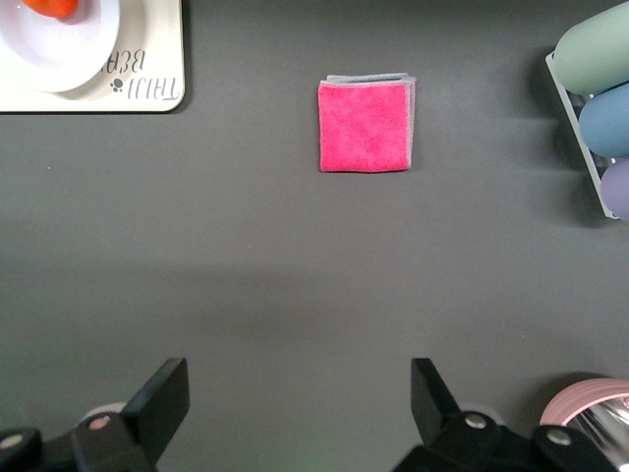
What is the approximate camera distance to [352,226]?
0.537m

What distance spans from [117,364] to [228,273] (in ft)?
0.839

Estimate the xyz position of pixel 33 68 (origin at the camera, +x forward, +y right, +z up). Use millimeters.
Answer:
(560, -422, 251)

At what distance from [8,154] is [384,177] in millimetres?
586

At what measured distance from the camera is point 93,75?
1.789ft

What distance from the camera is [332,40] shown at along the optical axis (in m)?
0.498

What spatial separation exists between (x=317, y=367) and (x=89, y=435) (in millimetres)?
504

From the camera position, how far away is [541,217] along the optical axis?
50.0cm

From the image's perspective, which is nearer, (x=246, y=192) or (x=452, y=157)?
(x=452, y=157)

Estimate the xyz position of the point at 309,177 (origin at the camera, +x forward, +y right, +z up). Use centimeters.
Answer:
(53.3, -1.2, 8.4)

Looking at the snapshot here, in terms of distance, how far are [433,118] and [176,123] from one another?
14.17 inches

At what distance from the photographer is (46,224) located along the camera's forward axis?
0.604 metres

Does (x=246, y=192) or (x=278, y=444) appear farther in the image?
(x=278, y=444)

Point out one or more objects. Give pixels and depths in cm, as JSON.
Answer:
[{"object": "plate", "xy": [69, 54], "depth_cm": 55.0}]

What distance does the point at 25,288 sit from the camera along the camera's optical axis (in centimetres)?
62.8

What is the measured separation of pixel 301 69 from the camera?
510 millimetres

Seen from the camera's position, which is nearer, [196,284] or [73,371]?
[196,284]

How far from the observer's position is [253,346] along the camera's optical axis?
1.935 feet
